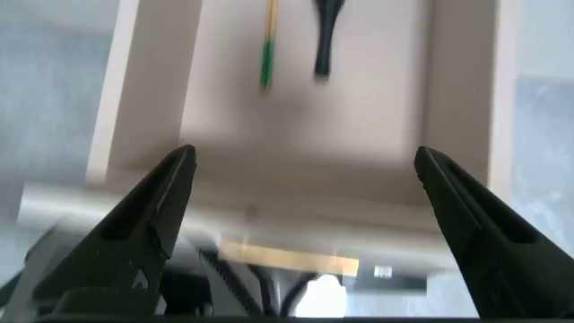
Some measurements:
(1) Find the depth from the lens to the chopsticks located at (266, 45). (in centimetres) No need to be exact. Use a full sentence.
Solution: In this image, the depth of the chopsticks located at (266, 45) is roughly 42 cm.
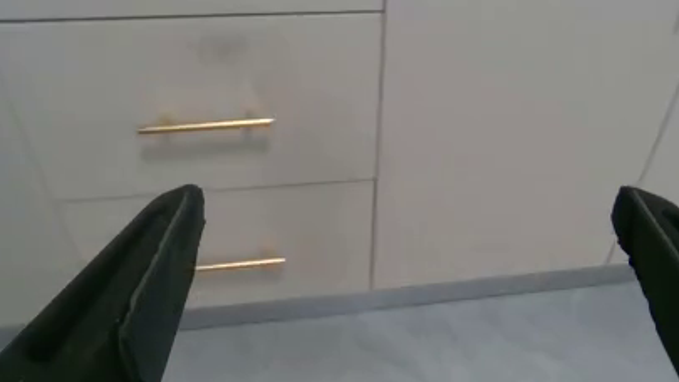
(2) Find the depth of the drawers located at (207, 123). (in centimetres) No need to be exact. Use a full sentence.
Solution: In this image, the depth of the drawers located at (207, 123) is roughly 67 cm.
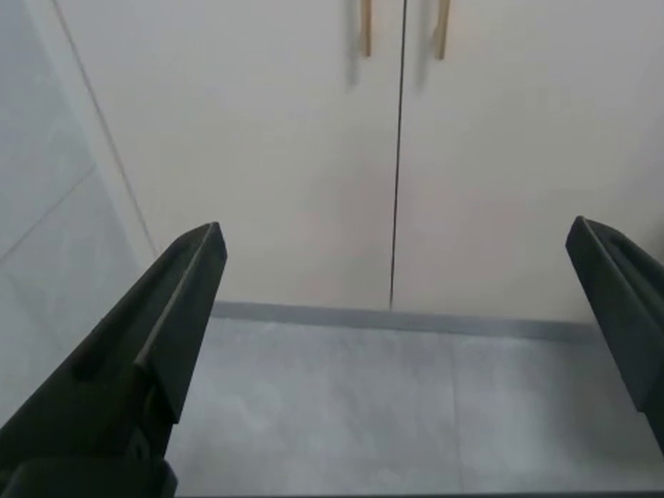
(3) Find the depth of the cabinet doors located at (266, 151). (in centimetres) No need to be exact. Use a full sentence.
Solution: In this image, the depth of the cabinet doors located at (266, 151) is roughly 65 cm.
